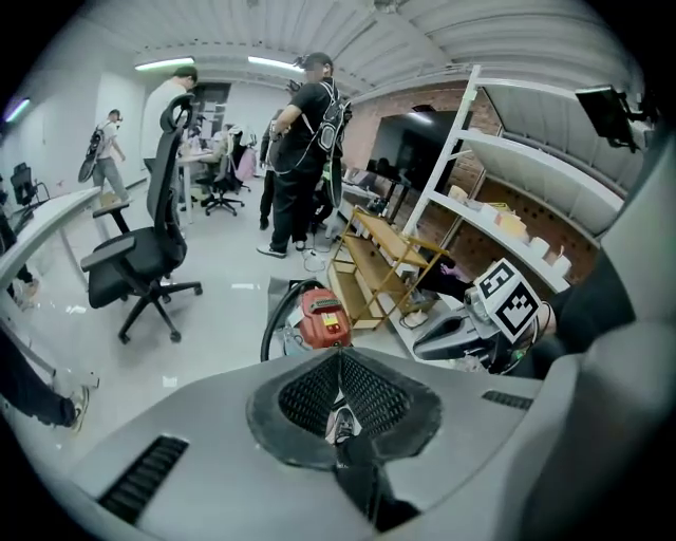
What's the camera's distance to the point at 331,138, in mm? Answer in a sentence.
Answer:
Looking through the camera, the point at 331,138 is about 1023 millimetres away.
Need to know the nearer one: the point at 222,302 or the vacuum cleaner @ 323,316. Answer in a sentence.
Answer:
Comparing the point at 222,302 and the vacuum cleaner @ 323,316, the smaller distance from the camera belongs to the vacuum cleaner @ 323,316.
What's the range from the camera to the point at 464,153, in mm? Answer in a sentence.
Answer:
From the viewpoint of this photo, the point at 464,153 is 789 millimetres away.
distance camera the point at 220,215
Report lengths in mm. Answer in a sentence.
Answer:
The photo places the point at 220,215 at a depth of 1889 millimetres.
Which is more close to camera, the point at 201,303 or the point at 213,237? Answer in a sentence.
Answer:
In this photo, of the point at 201,303 and the point at 213,237, the one closer to the camera is the point at 201,303.
